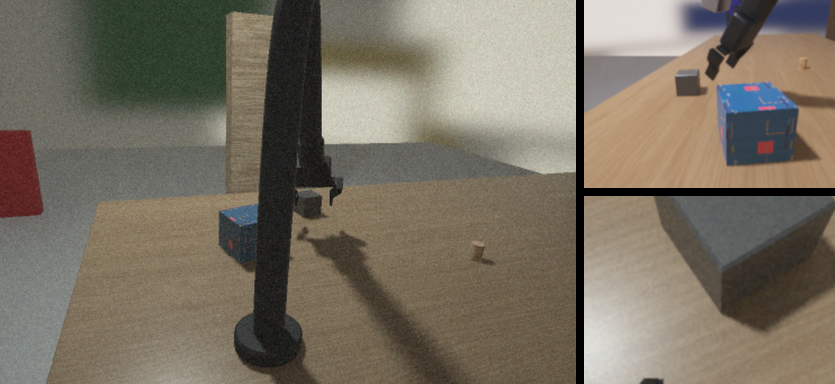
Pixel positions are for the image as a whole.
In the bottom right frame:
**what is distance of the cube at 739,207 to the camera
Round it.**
around 15 cm

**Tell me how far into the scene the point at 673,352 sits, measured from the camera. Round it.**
around 19 cm

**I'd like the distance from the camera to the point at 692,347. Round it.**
around 19 cm

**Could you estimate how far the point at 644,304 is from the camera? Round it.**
around 19 cm

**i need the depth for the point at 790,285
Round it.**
around 20 cm

